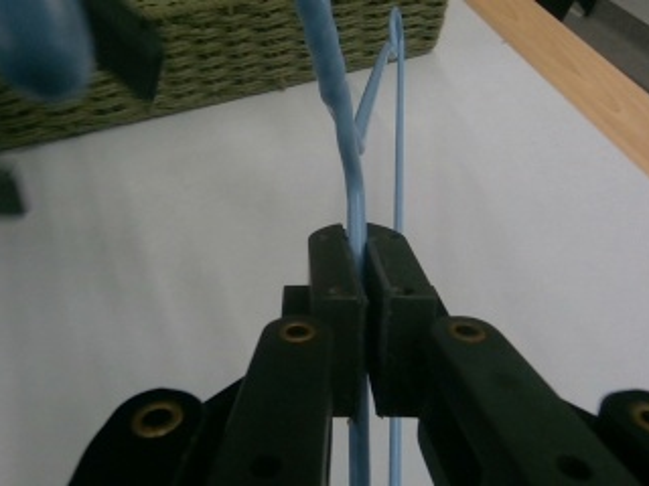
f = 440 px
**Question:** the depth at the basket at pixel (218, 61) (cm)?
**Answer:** 29.7 centimeters or so.

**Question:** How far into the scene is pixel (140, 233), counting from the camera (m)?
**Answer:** Pixel (140, 233) sits about 0.259 meters away.

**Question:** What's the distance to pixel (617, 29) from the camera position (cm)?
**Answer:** The depth is 162.8 centimeters.

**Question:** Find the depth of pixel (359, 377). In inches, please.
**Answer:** Close to 3.1 inches.

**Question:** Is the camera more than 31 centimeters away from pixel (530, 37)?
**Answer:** yes

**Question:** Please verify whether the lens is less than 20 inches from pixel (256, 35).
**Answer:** yes

